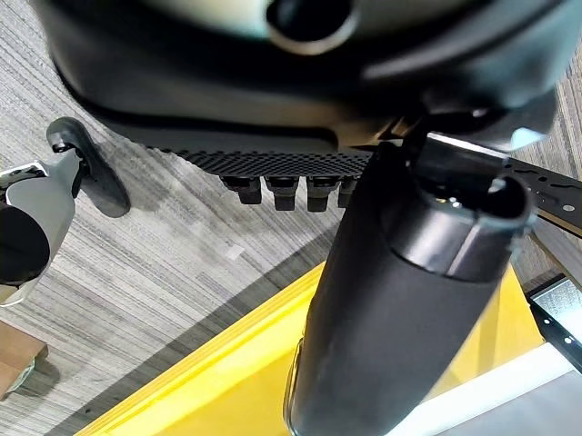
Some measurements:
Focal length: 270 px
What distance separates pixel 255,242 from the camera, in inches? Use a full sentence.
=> From the lens, pixel 255,242 is about 22.6 inches away.
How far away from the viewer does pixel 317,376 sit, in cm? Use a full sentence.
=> The camera sees pixel 317,376 at a depth of 6.3 centimeters.
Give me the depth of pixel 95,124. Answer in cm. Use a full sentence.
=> Pixel 95,124 has a depth from the camera of 46.0 centimeters.
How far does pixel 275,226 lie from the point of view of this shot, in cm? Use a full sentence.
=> The range from the camera to pixel 275,226 is 55.9 centimeters.
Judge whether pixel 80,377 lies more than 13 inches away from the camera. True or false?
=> True.
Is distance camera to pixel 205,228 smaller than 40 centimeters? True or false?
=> False.
